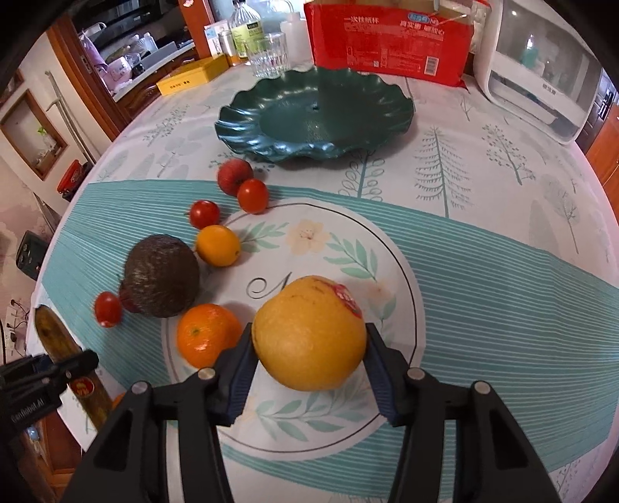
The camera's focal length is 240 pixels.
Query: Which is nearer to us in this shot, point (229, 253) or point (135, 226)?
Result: Point (229, 253).
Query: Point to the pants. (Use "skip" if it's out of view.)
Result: skip
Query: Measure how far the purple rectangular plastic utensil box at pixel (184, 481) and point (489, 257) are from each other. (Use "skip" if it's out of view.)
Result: skip
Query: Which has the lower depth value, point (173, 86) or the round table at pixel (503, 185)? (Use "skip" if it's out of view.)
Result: The round table at pixel (503, 185).
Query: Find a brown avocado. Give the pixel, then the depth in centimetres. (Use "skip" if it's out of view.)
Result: (161, 277), 13.0 cm
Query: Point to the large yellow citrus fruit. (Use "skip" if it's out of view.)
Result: (309, 332)
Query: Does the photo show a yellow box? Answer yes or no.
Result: Yes.
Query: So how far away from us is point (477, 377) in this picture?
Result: 12.5 cm.
